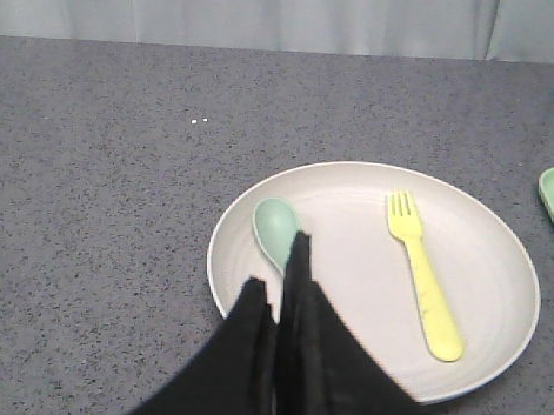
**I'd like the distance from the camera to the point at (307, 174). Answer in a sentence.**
I'd say 478 mm.

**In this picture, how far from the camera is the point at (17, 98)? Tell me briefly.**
619 mm from the camera.

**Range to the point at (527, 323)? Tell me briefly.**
About 362 mm from the camera.

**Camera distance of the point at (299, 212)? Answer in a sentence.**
Its depth is about 467 mm.

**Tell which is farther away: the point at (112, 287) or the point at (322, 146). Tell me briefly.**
The point at (322, 146), by depth.

